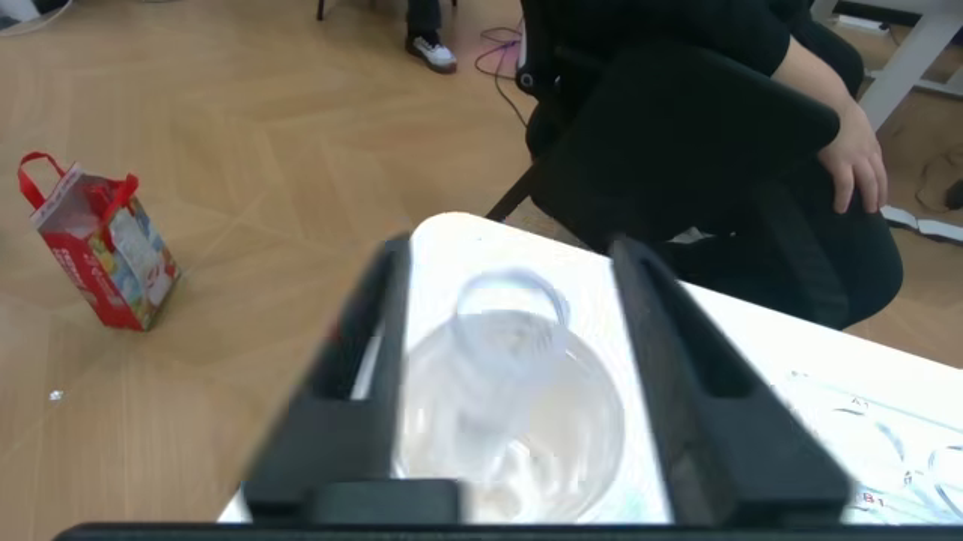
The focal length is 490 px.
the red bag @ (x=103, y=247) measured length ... 353 mm.
